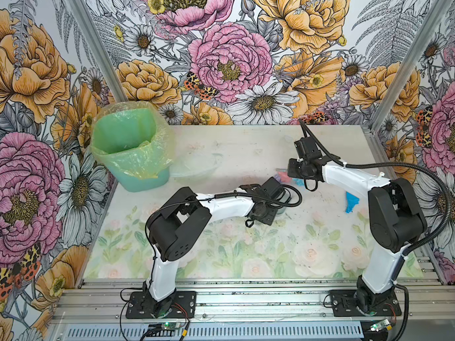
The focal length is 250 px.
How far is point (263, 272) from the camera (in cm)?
82.0
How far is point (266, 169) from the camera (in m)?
1.07
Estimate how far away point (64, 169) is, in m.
0.78
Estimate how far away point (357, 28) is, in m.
0.91
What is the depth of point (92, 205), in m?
0.92
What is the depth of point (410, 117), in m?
1.02
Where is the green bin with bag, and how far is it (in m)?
(135, 140), 1.000 m
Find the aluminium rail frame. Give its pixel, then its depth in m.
(227, 309), 0.749 m
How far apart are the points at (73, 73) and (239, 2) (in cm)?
59.4
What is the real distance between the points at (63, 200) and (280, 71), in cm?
89.4
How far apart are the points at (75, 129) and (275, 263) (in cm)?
79.4
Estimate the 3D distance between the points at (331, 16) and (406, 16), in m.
0.27
